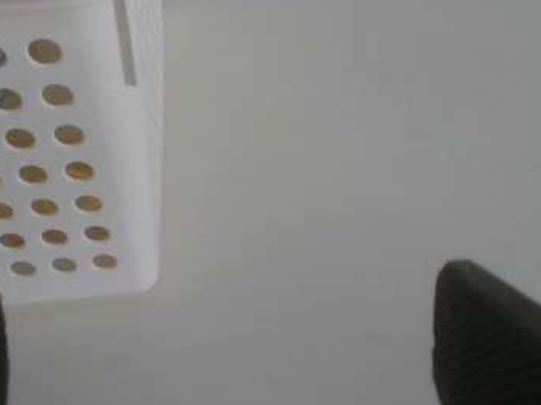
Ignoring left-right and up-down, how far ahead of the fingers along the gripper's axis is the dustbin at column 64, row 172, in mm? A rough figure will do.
Roughly 122 millimetres

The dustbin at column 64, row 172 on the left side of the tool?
Yes

